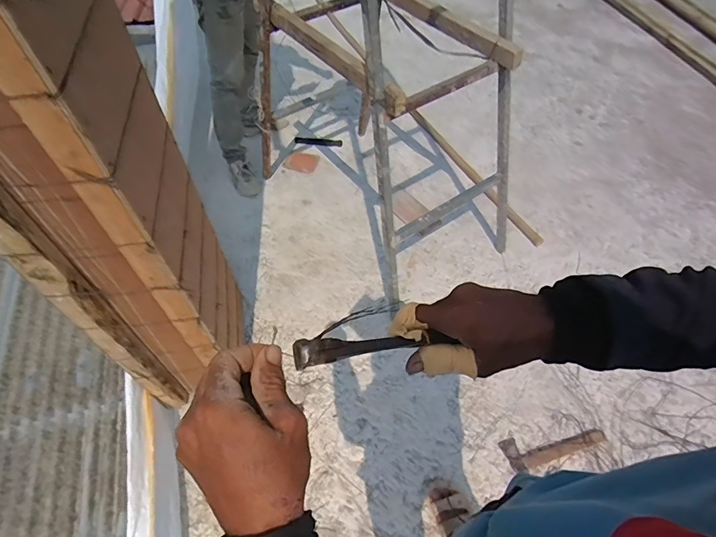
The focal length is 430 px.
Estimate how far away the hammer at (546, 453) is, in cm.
133.7
